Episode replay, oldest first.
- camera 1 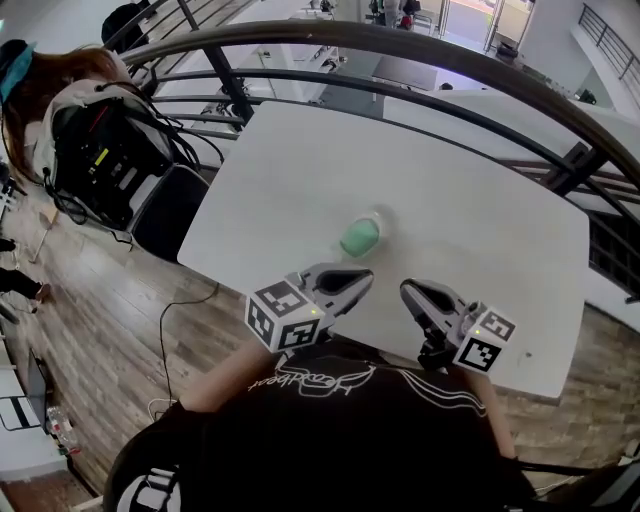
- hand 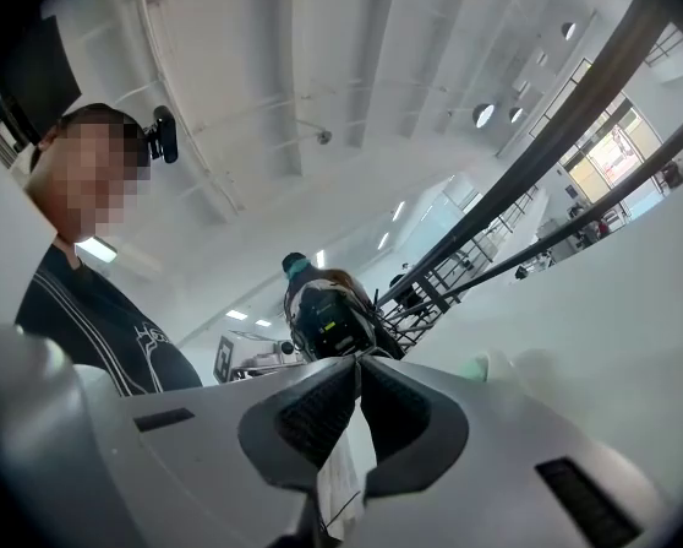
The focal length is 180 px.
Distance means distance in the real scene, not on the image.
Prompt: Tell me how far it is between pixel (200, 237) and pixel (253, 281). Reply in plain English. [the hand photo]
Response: The distance of pixel (200, 237) from pixel (253, 281) is about 145 cm.

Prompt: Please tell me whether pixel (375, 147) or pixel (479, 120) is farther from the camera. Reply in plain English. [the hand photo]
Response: Between pixel (375, 147) and pixel (479, 120), the one lying at greater depth is pixel (375, 147).

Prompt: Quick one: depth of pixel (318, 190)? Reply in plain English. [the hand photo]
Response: The distance from the camera to pixel (318, 190) is 381 cm.

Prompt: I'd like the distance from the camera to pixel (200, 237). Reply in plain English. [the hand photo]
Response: Pixel (200, 237) is at a depth of 316 cm.

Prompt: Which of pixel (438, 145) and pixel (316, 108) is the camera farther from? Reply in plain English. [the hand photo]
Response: Between pixel (438, 145) and pixel (316, 108), the one lying at greater depth is pixel (438, 145).

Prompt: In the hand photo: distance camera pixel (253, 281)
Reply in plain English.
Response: The camera is separated from pixel (253, 281) by 324 cm.

